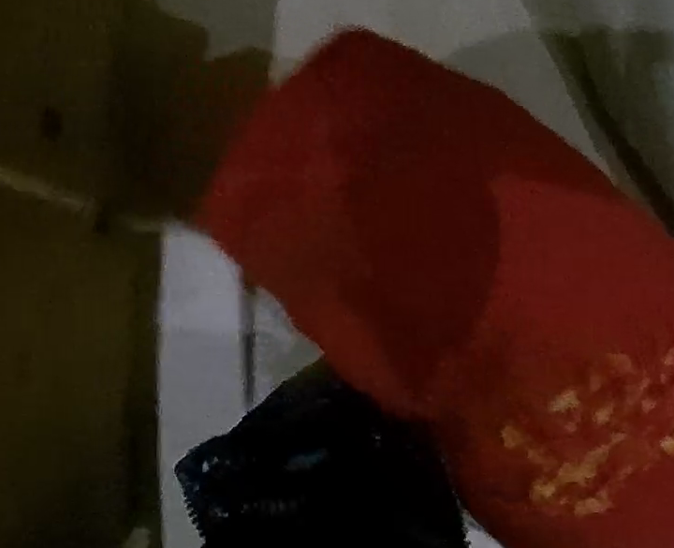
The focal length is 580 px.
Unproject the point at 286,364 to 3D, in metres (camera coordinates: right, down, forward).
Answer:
(-0.011, 0.019, 0.121)

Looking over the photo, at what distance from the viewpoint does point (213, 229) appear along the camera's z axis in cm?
8.3

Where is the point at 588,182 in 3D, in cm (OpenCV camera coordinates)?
(3.6, -1.5, 7.9)

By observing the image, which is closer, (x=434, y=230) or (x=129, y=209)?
(x=434, y=230)

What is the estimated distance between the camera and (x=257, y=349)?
122mm

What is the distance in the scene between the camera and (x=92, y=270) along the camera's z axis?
10.3 centimetres

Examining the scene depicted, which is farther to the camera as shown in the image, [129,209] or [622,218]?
[129,209]

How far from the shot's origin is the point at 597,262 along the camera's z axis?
0.075m

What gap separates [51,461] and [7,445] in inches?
0.57

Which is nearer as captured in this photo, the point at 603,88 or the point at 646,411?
the point at 646,411

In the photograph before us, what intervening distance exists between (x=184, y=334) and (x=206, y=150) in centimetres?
4.1

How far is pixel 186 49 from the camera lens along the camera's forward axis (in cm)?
12.4

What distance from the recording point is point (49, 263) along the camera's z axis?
3.46 inches

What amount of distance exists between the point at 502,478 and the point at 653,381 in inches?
1.05

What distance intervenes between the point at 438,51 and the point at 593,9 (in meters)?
0.039

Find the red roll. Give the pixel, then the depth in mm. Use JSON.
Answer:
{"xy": [500, 329], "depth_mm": 76}

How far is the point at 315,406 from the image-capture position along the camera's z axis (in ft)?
0.317

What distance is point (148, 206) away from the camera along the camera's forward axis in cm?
12.2
